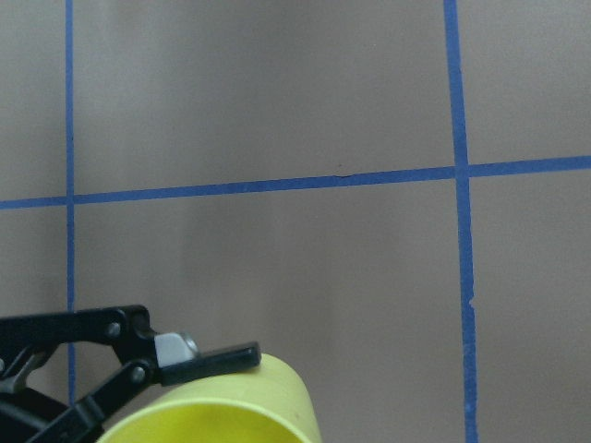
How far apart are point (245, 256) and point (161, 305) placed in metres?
0.104

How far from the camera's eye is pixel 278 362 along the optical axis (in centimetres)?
20.0

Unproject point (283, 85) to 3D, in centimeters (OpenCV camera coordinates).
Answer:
(-1.1, -12.3, 38.9)

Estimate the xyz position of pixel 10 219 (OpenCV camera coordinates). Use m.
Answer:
(-0.329, -0.001, 0.491)

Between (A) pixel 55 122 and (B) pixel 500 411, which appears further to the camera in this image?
(A) pixel 55 122

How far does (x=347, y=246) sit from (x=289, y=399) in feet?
0.715

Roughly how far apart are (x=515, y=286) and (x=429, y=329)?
7.3 cm

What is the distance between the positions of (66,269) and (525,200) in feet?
1.478

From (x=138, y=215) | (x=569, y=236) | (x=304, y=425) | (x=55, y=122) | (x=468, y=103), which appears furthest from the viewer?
(x=55, y=122)

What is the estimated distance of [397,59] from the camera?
14.07 inches

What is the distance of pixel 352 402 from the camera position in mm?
360

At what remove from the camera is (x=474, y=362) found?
33.1 cm

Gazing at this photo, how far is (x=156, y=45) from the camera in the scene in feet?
1.424

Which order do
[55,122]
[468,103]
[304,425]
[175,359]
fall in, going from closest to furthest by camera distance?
1. [304,425]
2. [175,359]
3. [468,103]
4. [55,122]

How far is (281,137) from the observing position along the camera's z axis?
1.273 ft

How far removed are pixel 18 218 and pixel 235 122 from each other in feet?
0.943

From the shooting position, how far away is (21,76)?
0.492 metres

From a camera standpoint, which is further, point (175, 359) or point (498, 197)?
point (498, 197)

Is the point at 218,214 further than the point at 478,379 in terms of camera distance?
Yes

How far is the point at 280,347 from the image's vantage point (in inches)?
15.06

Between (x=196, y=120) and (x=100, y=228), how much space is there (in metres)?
0.156

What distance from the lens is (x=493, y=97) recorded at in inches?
13.12

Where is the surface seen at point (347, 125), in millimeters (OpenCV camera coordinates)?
(45, -81, 369)
